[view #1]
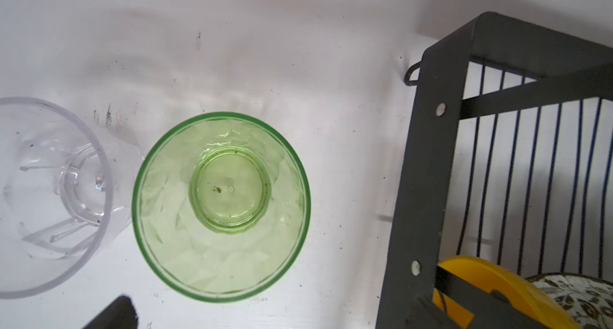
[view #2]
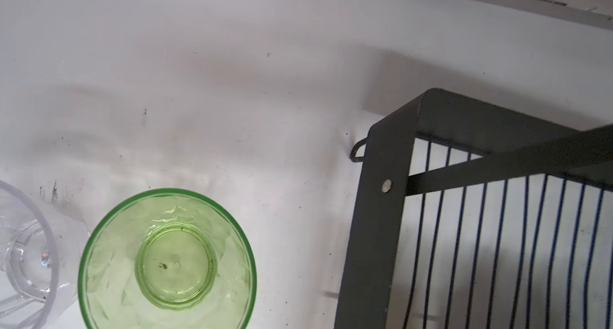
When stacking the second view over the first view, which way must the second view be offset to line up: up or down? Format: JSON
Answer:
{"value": "up"}
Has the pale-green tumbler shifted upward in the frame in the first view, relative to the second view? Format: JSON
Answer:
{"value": "yes"}
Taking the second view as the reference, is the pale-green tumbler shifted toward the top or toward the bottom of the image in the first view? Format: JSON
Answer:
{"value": "toward the top"}
